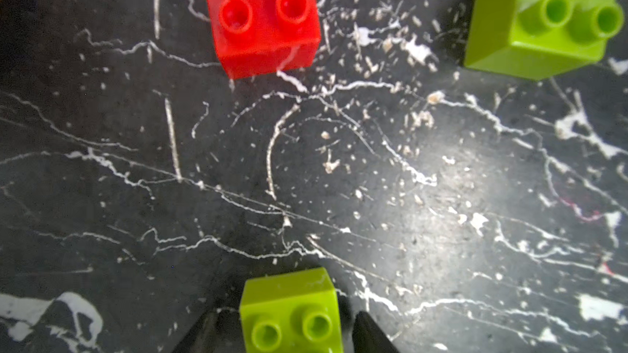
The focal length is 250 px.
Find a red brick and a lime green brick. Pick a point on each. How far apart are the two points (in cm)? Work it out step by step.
Red brick: at (263, 22), depth: about 7.1 cm
Lime green brick: at (292, 337), depth: about 7.9 cm
Offset in the image plane: about 9.1 cm
Depth offset = 7.9 - 7.1 = 0.8 cm
Total distance = sqrt(offset in the image plane^2 + depth offset^2) = sqrt(9.1^2 + 0.8^2) = 9.1 cm
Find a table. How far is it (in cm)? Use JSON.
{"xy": [323, 163], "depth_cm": 9.4}
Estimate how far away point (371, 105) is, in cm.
9.3
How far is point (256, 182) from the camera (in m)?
0.09
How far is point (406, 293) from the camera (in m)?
0.10
